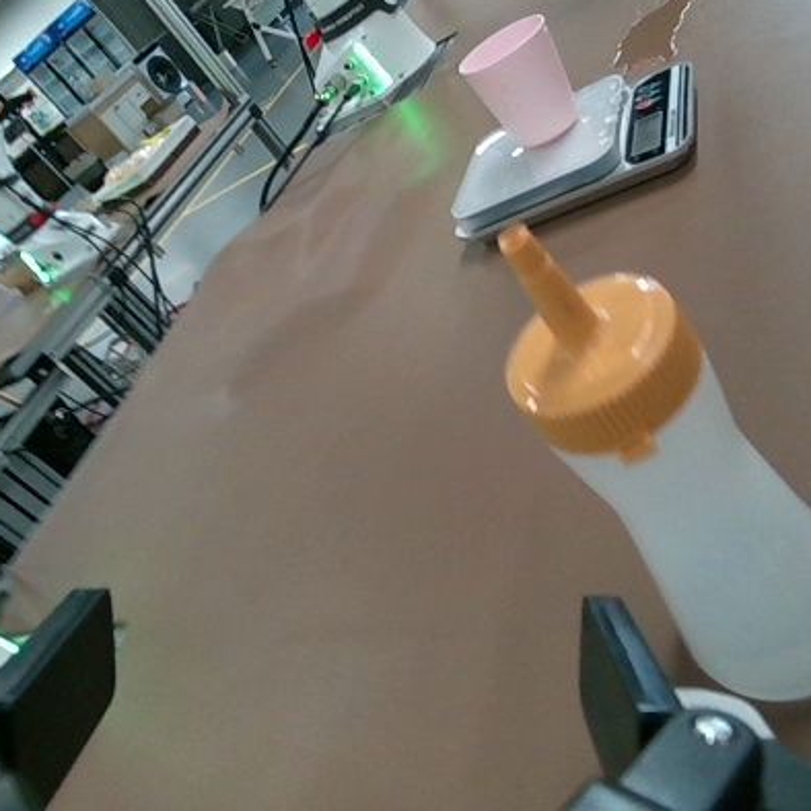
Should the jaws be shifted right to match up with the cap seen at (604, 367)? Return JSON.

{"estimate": true}

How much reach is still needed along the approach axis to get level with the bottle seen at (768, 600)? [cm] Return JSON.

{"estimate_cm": 8.6}

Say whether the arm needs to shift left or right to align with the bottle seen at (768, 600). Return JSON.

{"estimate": "right"}

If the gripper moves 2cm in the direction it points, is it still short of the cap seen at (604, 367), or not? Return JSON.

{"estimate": true}

